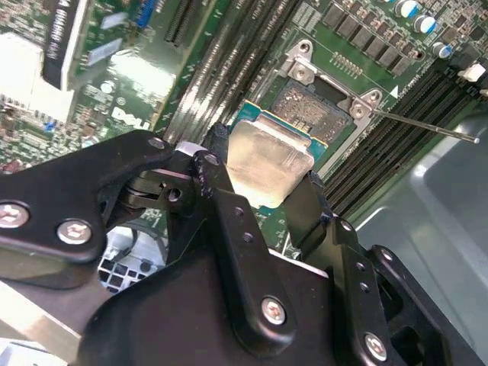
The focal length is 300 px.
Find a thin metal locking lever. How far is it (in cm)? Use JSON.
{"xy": [427, 126], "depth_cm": 15.1}
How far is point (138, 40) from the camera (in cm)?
17.6
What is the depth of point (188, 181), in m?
0.11
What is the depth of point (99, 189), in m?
0.07
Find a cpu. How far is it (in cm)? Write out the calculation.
Location: (268, 158)
Endpoints: (228, 140), (300, 181)
Span in pixels = sqrt((300 - 228)^2 + (181 - 140)^2) = 83 px
Physical span: about 4.1 cm
Depth = focal length * physical span / span in pixels = 300 * 4.1 / 83 = 14.8 cm
